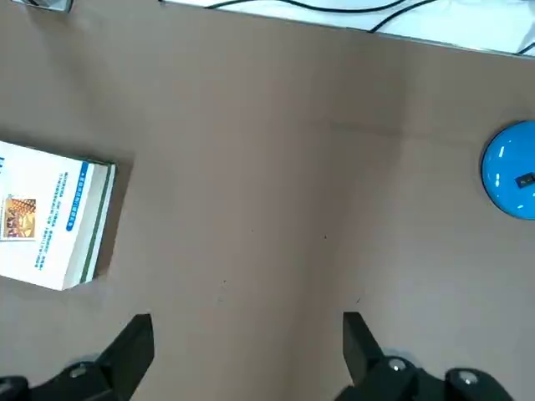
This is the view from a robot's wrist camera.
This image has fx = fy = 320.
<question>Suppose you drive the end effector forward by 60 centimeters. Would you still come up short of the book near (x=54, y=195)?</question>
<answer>No</answer>
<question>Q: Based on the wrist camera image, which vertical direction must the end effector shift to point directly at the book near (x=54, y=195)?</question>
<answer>Up</answer>
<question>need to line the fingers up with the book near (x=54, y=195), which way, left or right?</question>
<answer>Left</answer>
